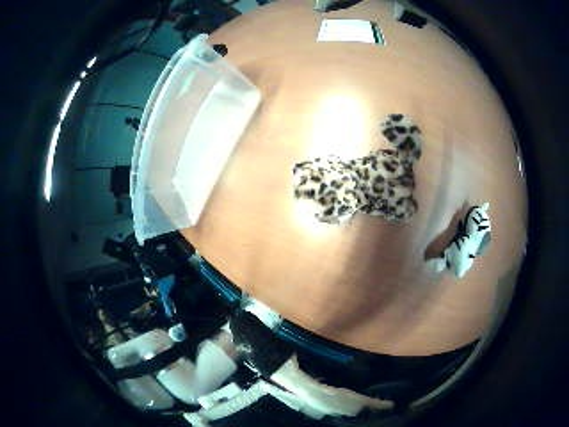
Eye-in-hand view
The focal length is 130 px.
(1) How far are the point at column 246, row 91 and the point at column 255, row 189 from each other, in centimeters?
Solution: 23.6 centimeters.
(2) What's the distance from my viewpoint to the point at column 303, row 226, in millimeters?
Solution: 216 millimeters.
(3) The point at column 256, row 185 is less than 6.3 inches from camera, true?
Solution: No.
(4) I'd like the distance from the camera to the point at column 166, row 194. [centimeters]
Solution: 38.1 centimeters.
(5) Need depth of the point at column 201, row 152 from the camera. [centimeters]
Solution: 33.2 centimeters.
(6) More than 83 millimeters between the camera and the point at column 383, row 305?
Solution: Yes.
